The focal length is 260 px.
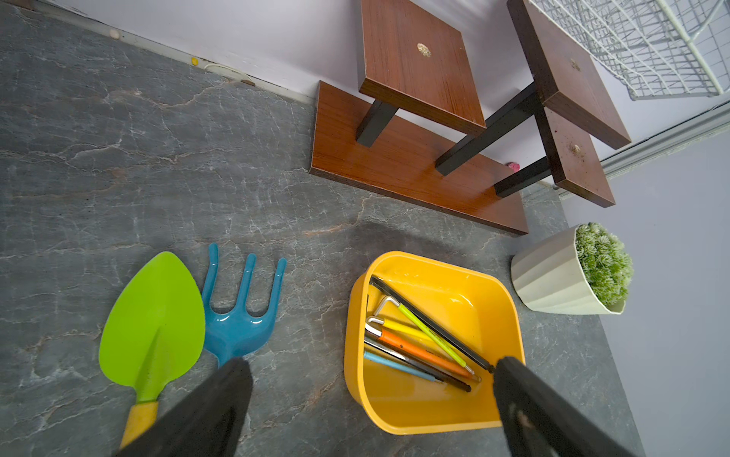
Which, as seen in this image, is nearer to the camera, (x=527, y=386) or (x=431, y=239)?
(x=527, y=386)

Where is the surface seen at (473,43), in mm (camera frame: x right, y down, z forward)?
(148, -239, 359)

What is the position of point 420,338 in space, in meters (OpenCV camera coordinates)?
(0.070, 0.140, 0.342)

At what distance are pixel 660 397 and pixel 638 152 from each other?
48.9 cm

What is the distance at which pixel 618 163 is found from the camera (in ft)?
2.05

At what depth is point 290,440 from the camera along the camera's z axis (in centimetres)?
24.4

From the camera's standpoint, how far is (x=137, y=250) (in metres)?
0.24

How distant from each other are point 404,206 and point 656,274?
0.59 m

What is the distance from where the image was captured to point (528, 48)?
0.26 meters

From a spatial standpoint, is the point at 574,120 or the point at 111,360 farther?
the point at 574,120

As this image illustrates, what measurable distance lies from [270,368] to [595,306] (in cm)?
44.7

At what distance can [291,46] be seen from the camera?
1.127 ft

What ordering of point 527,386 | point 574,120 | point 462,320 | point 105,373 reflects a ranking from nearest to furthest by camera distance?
point 527,386 < point 105,373 < point 574,120 < point 462,320

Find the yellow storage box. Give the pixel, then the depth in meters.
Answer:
[432,265], 0.318 meters

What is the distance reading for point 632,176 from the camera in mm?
608

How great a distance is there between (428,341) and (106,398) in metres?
0.32

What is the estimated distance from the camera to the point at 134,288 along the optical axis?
21.8cm

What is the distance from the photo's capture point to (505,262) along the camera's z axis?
489 millimetres
